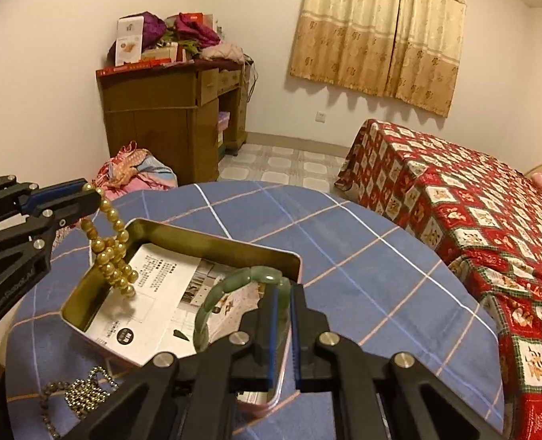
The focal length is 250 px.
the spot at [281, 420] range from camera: 147 mm
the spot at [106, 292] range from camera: 218 mm
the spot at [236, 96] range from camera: 1684 mm
